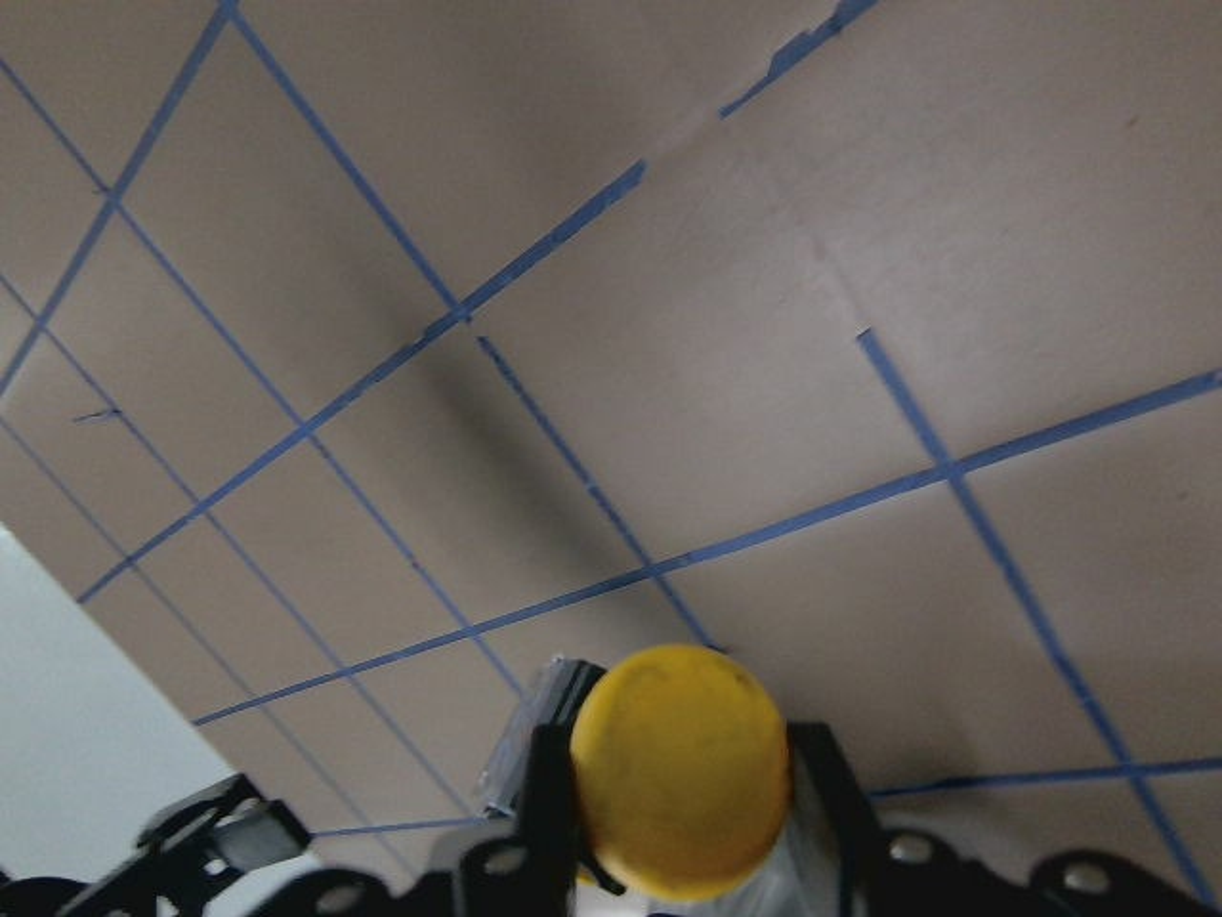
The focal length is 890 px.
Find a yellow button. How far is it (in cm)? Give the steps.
Position in the image: (680, 749)
Edges: (577, 788), (786, 758)
Apparent size = √((786 − 577)² + (788 − 758)²) = 211 px
Physical size ≈ 3.2 cm
Distance = focal length × physical size ÷ apparent size = 890 × 3.2 ÷ 211 = 13.5 cm
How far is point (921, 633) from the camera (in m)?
0.594
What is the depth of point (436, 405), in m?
0.686
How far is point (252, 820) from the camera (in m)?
0.320
